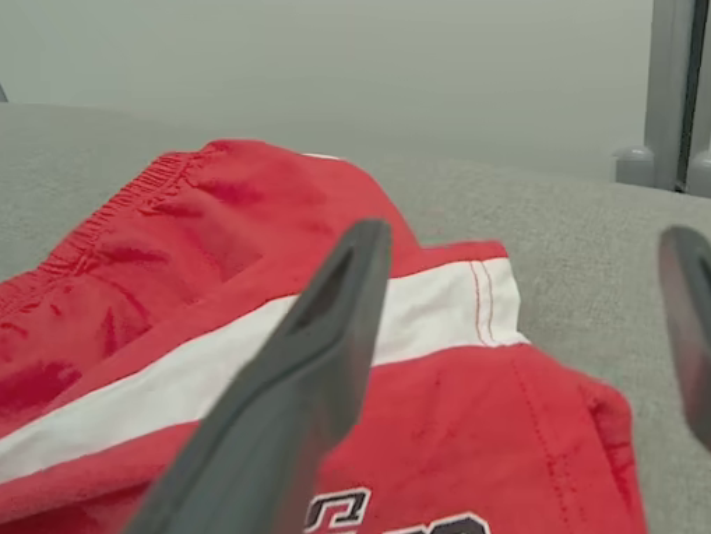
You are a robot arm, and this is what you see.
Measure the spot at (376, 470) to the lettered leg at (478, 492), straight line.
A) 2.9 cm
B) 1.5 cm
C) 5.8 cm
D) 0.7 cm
A) 2.9 cm
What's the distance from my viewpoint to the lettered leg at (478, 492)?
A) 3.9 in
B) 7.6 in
B) 7.6 in
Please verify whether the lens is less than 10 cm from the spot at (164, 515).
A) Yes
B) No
A) Yes
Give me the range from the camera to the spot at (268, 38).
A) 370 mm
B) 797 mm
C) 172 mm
B) 797 mm
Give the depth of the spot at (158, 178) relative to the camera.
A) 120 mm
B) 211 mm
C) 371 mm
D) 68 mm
C) 371 mm
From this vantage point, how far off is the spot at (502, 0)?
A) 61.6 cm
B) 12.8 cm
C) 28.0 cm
A) 61.6 cm
